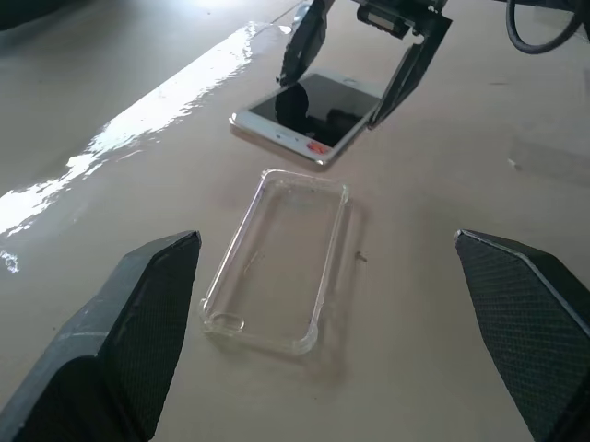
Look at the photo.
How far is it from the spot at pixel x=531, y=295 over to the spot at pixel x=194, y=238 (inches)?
roughly 3.1 in
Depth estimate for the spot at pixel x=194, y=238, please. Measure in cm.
roughly 9.7 cm
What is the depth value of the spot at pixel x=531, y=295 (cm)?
roughly 7.0 cm
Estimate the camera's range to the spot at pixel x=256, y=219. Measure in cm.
roughly 22.3 cm
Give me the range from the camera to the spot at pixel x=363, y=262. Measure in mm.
roughly 205 mm
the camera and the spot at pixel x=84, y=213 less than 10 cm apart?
no
